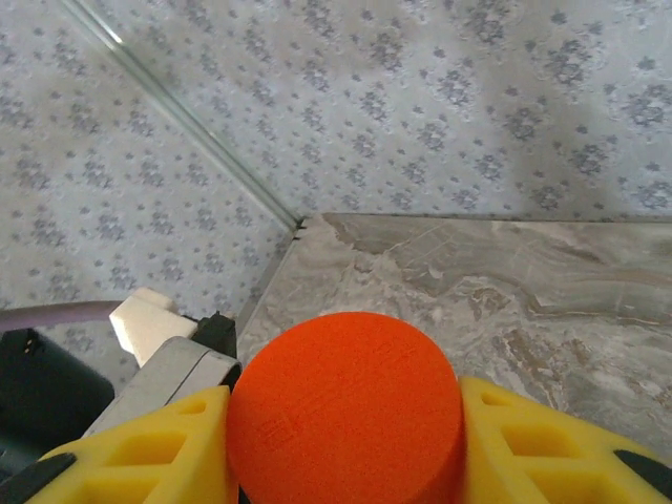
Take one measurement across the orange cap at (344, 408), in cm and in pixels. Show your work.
True size ≈ 4.6 cm
Opposite edges: (228, 408), (461, 408)
Size in the image = 461 − 228 = 233 px
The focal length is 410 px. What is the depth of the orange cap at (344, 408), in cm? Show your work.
Depth = focal length × true size / size in the image = 410 × 4.6 / 233 = 8.1 cm
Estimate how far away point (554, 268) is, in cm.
51.9
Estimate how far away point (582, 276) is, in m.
0.494
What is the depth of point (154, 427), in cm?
7.2
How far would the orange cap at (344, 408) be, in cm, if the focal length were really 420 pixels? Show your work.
Depth = focal length × true size / size in the image = 420 × 4.6 / 233 = 8.3 cm
